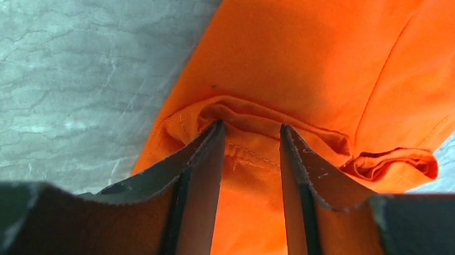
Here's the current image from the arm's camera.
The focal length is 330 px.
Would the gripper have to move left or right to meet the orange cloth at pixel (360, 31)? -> Right
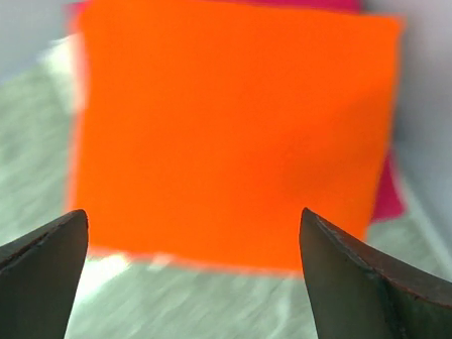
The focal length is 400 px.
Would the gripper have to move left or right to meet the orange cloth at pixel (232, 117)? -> Right
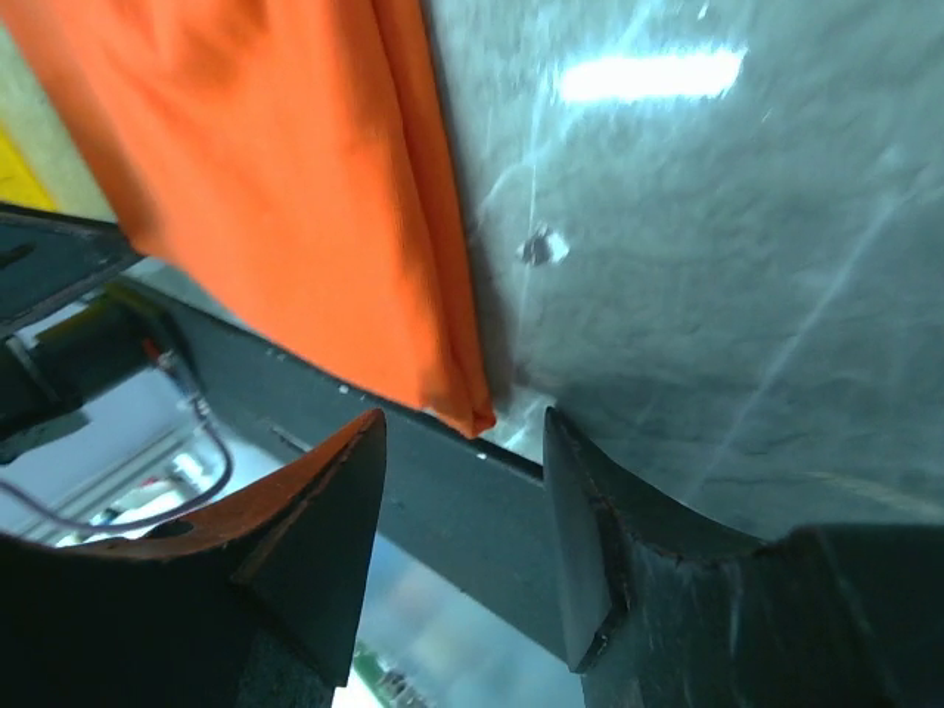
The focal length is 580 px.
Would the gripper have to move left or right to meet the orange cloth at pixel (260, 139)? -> Left
